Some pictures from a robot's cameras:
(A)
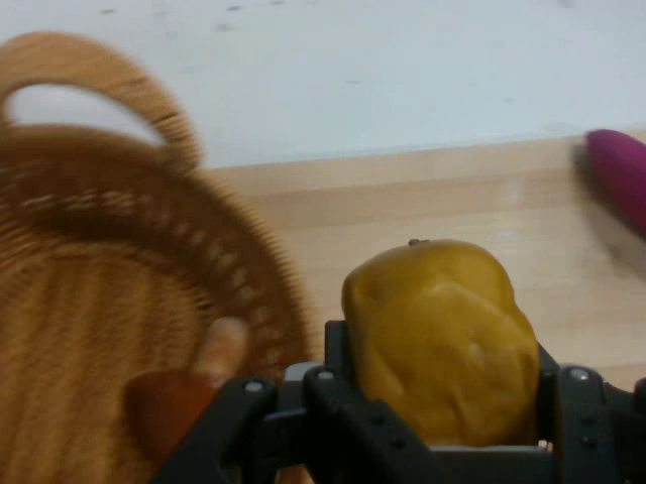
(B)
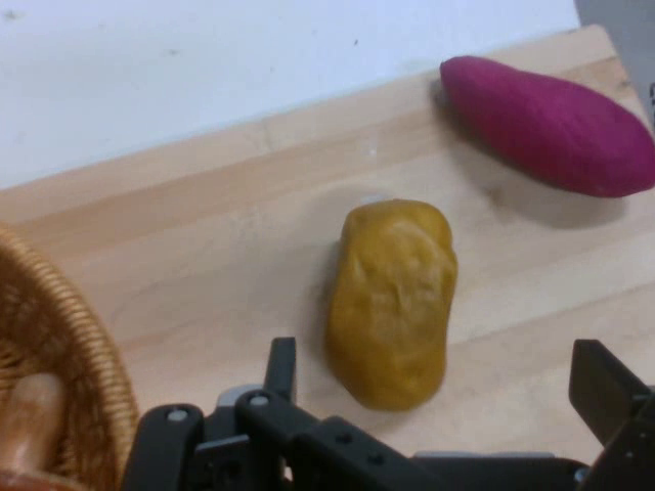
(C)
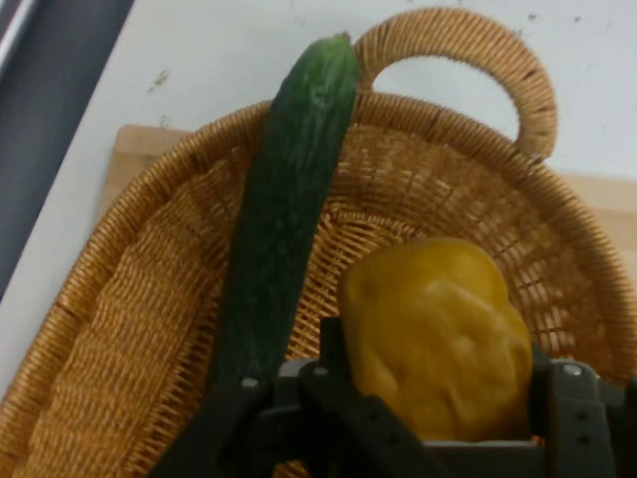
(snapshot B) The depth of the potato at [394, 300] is 0.26 meters.
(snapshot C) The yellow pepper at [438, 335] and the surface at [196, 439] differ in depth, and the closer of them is the surface at [196, 439].
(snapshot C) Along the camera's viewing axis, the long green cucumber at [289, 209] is 0.26 meters out.
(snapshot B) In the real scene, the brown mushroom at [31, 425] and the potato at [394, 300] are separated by 0.15 meters, point to point.
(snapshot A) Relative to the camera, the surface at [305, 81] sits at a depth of 0.39 meters.
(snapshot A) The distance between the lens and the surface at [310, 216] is 0.37 meters.
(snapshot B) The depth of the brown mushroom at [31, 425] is 0.25 meters.
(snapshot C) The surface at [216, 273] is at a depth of 0.34 meters.
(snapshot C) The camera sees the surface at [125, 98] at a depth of 0.39 meters.
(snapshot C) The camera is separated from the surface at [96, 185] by 0.37 meters.
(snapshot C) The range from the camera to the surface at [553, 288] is 0.31 meters.
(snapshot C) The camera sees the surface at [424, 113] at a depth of 0.32 meters.
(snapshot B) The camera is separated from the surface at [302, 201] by 0.32 meters.
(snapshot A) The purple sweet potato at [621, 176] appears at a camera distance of 0.36 meters.
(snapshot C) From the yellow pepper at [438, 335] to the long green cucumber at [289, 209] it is 0.13 meters.
